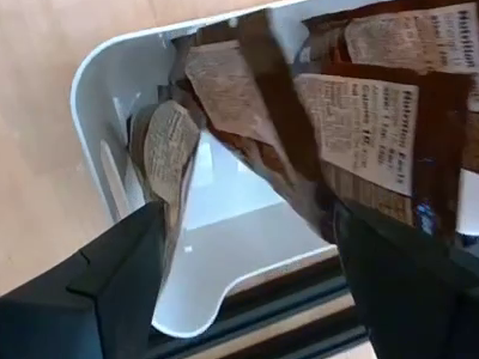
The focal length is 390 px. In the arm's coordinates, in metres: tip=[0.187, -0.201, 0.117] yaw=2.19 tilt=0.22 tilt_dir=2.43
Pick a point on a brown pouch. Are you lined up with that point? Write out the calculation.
Brown pouch: pixel (462, 29)
Where the gripper would land: (180, 118)
Error right in the image ≈ 0.076 m
Error up in the image ≈ 0.050 m
Image right, in the arm's axes = (cos(yaw), sin(yaw)) = (cos(2.19), sin(2.19)) = (-0.580, 0.814)
Image up, in the arm's axes = (-sin(yaw), cos(yaw)) = (-0.814, -0.580)
Move = error right · image right + error up · image up = 0.076 · (-0.580, 0.814) + 0.050 · (-0.814, -0.580) = (-0.085, 0.033) m
Goal = tip + move = (0.187, -0.201) + (-0.085, 0.033) = (0.102, -0.168) m
Distance to move = √((-0.085)² + 0.033²) = 0.091 m
Lined up (within 0.02 m)? 0.091 ≥ 0.02, so no
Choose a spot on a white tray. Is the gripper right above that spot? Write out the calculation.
White tray: pixel (247, 236)
Where the gripper would land: (180, 118)
Error right in the image ≈ 0.035 m
Error up in the image ≈ -0.068 m
Image right, in the arm's axes = (cos(yaw), sin(yaw)) = (cos(2.19), sin(2.19)) = (-0.580, 0.814)
Image up, in the arm's axes = (-sin(yaw), cos(yaw)) = (-0.814, -0.580)
Move = error right · image right + error up · image up = 0.035 · (-0.580, 0.814) + (-0.068) · (-0.814, -0.580) = (0.035, 0.068) m
Goal = tip + move = (0.187, -0.201) + (0.035, 0.068) = (0.222, -0.133) m
Distance to move = √(0.035² + 0.068²) = 0.076 m
Lined up (within 0.02 m)? 0.076 ≥ 0.02, so no
